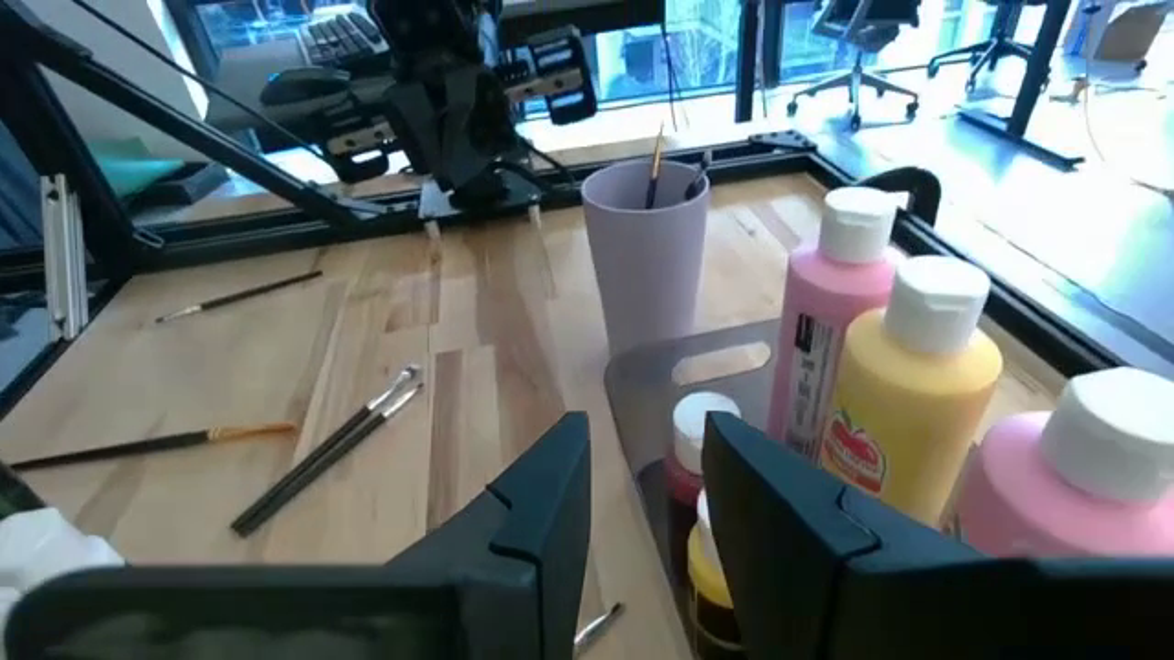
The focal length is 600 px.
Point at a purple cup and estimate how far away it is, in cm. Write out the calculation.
Position in the image: (646, 241)
Edge pixels: (592, 263), (703, 244)
Span in pixels = sqrt((703 - 592)^2 + (263 - 244)^2) = 113 px
Actual span: about 6.9 cm
Depth = focal length * actual span / span in pixels = 600 * 6.9 / 113 = 36.6 cm
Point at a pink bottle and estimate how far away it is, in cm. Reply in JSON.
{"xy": [841, 268], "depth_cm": 24.0}
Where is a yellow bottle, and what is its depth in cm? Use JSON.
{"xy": [919, 358], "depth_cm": 19.3}
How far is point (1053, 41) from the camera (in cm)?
260.9
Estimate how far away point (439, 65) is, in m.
0.364
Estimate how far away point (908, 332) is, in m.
0.193
